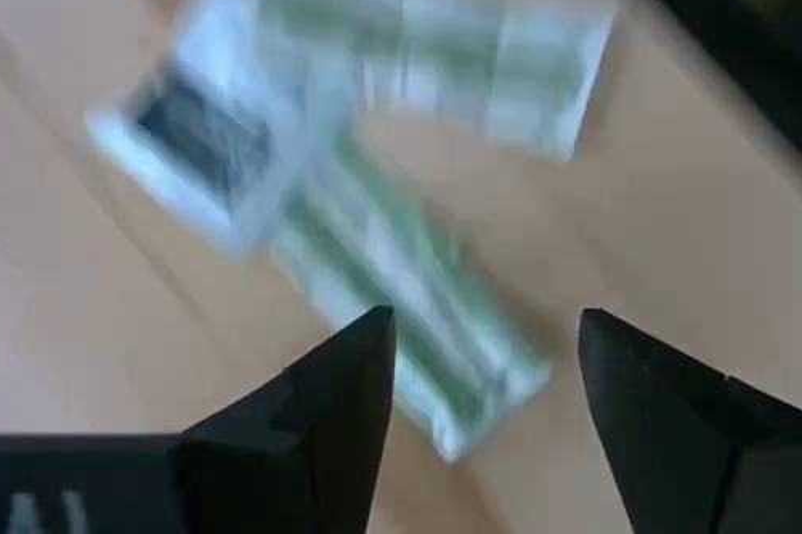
direction to move the wider green packet at [438, 37] to reach the square white packet at [198, 117], left or right: left
Vertical direction of the wider green packet at [438, 37] from the long green-and-white strip at [416, 334] in the frame: up
Relative to the long green-and-white strip at [416, 334], the square white packet at [198, 117] is on the left in the image.
Vertical direction of the square white packet at [198, 117] from the long green-and-white strip at [416, 334] in the frame: up
